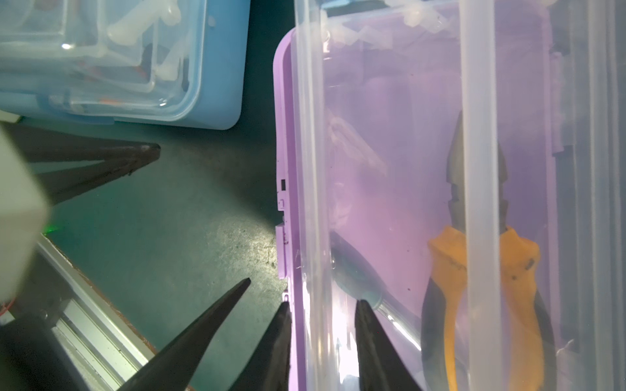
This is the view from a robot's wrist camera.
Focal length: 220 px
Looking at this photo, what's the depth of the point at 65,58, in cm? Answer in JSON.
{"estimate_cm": 12}
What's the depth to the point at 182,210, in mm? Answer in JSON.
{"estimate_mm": 235}
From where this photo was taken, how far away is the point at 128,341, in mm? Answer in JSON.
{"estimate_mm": 247}
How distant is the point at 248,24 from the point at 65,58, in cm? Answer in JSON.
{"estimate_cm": 15}
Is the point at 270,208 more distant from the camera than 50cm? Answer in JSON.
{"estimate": false}
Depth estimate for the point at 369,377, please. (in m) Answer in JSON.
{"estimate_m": 0.07}
